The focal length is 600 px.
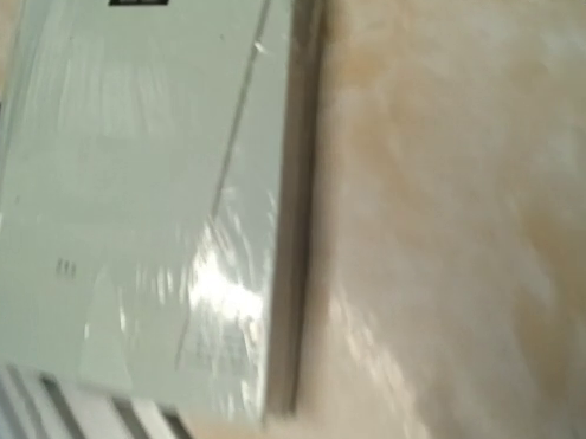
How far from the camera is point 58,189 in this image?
222 millimetres

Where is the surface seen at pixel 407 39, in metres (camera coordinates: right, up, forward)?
(0.035, 0.054, 0.178)

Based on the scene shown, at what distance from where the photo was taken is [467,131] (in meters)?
0.17

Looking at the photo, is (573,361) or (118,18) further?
(118,18)

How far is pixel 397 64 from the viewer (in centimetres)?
17.9

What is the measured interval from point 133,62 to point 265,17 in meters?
0.06

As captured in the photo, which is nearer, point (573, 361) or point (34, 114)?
point (573, 361)

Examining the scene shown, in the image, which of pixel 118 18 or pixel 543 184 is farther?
pixel 118 18

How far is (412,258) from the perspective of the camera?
169mm

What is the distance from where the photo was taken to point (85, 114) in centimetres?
22.0

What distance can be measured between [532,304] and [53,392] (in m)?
0.19

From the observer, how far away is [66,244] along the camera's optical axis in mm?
215

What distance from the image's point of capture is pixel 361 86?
0.604ft

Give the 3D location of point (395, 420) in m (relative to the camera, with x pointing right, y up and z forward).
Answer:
(0.029, -0.056, 0.164)

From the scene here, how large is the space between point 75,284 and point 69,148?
2.09 inches

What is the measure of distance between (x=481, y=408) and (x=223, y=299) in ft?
0.26

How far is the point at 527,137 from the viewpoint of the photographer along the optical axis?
6.20 inches

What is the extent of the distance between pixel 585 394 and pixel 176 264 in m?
0.12

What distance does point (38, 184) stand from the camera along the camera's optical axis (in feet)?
0.75

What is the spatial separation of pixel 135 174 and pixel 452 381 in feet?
0.40

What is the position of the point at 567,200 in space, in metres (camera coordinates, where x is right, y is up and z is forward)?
(0.071, 0.005, 0.150)
